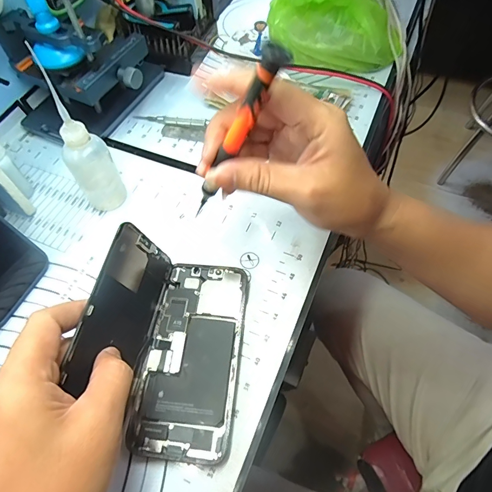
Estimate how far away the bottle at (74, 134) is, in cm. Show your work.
Edge pixels: (25, 40), (125, 199)
True size across the view ~ 16.0 cm
Size in pixels = sqrt((125 - 25)**2 + (199 - 40)**2) = 188 px
Focal length ~ 370 px
Distance = focal length * true size / size in pixels = 370 * 16.0 / 188 = 31.5 cm
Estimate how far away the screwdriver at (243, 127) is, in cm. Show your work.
Edge pixels: (281, 45), (197, 214)
True size across the view ~ 12.0 cm
Size in pixels = sqrt((281 - 197)**2 + (214 - 45)**2) = 189 px
Distance = focal length * true size / size in pixels = 370 * 12.0 / 189 = 23.5 cm
